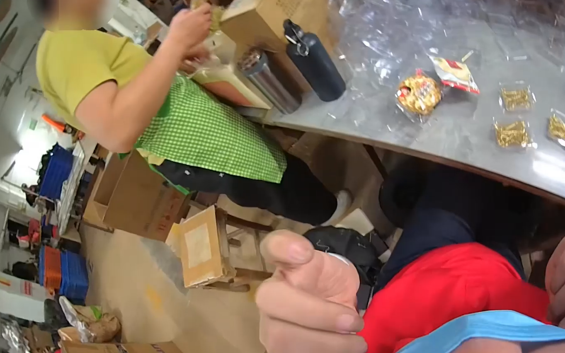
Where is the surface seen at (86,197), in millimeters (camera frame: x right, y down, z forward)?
(-2214, 203, 2229)

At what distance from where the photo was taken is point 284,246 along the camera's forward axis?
0.371ft

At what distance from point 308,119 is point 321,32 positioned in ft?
0.765

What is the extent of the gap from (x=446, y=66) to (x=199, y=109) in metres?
0.551

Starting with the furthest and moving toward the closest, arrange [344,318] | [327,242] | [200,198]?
[200,198], [327,242], [344,318]

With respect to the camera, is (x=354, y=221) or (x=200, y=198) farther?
(x=200, y=198)

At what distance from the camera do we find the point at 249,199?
0.759m

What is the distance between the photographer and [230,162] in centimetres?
64.2

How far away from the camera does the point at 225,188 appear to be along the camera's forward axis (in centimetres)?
67.0

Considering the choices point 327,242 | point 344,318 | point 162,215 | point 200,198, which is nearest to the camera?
point 344,318

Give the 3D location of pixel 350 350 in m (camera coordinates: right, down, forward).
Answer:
(0.032, 0.087, 0.102)

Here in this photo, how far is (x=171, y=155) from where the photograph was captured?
56.8 cm

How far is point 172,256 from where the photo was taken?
1720mm

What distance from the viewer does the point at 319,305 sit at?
10.5 centimetres

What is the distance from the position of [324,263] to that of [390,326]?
12.7 cm

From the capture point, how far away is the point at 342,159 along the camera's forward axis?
1334 millimetres

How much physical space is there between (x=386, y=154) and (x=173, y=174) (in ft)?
3.181

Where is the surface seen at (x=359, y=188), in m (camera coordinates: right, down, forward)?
(0.384, 0.058, 1.229)

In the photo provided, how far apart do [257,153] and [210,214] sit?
0.502 metres

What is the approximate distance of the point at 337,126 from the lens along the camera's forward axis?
52.6cm

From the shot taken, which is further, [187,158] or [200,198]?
[200,198]

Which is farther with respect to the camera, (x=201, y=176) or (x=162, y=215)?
(x=162, y=215)

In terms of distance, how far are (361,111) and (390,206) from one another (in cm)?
68.2
